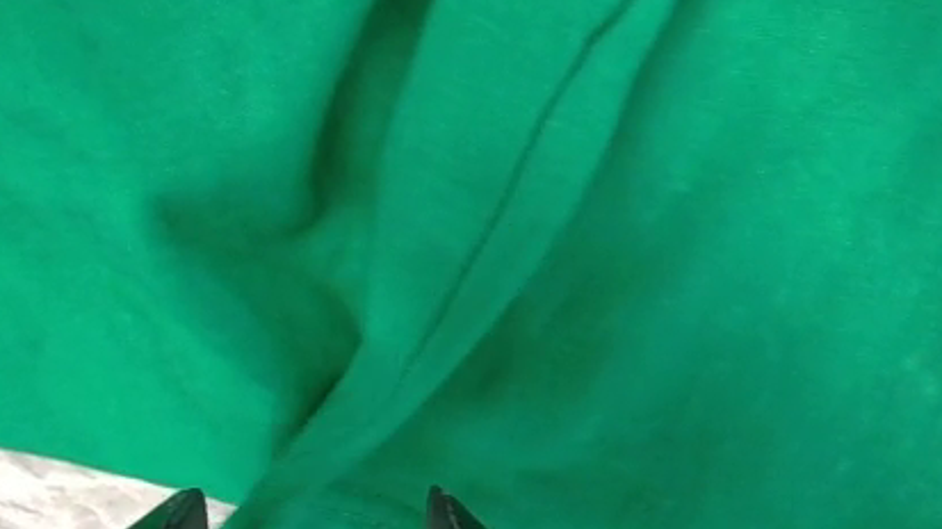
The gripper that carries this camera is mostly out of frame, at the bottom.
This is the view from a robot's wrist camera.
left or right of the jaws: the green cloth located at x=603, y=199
right
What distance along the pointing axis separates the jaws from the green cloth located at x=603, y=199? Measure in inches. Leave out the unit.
1.5
